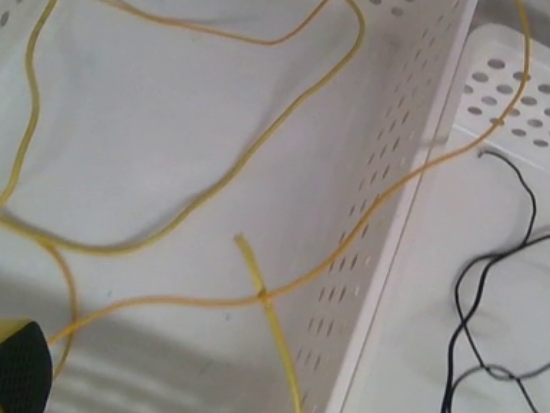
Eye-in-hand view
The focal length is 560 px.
Question: Left/right offset of the white basket near 152,109 with respect to the end effector?
(1) left by 9.2 cm
(2) right by 9.2 cm
Answer: (1)

Question: what's the forward distance to the white basket near 152,109 from the fingertips along the tool axis
(1) 20.4 cm
(2) 6.7 cm
(3) 9.7 cm
(4) 14.1 cm
Answer: (1)

